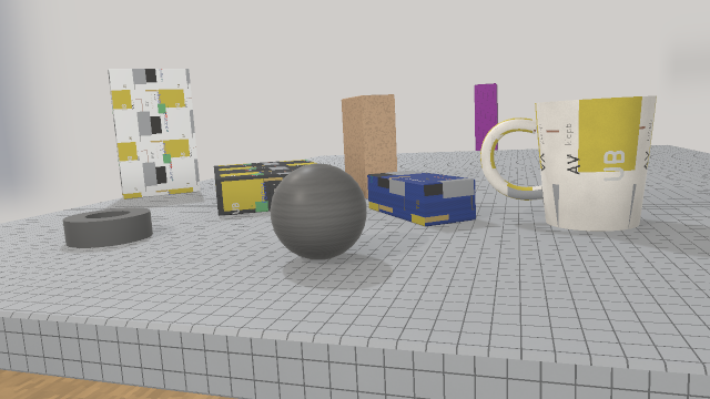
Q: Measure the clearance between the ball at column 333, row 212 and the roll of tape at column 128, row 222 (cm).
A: 13.4 cm
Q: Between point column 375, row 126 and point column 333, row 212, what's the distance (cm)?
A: 26.8 cm
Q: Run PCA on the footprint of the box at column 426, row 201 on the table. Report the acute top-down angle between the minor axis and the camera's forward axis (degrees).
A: 67°
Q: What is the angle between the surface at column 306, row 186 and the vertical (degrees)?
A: 39°
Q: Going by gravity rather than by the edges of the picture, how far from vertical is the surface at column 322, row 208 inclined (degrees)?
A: 13°
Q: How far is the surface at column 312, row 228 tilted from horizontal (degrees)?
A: 80°
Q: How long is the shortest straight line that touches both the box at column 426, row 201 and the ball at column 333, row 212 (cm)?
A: 7.7 cm
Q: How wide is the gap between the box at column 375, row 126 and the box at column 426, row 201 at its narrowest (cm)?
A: 5.5 cm
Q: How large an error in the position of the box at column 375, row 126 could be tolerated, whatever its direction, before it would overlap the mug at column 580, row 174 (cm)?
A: 15.7 cm
